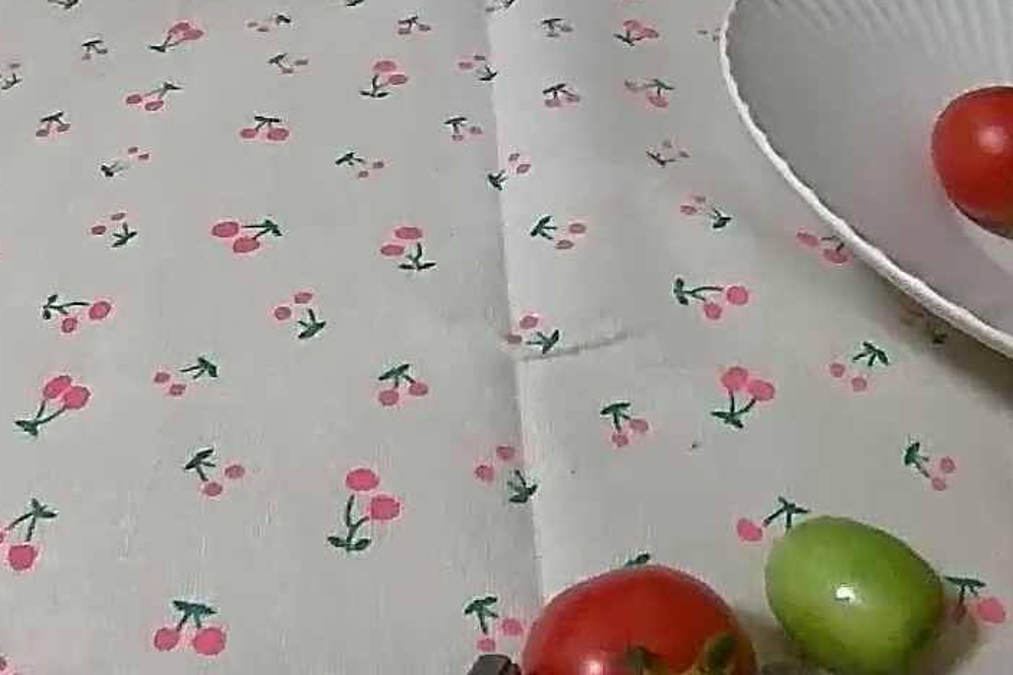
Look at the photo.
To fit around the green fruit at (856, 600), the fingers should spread 3.3 centimetres.
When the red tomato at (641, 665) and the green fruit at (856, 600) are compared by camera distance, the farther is the green fruit.
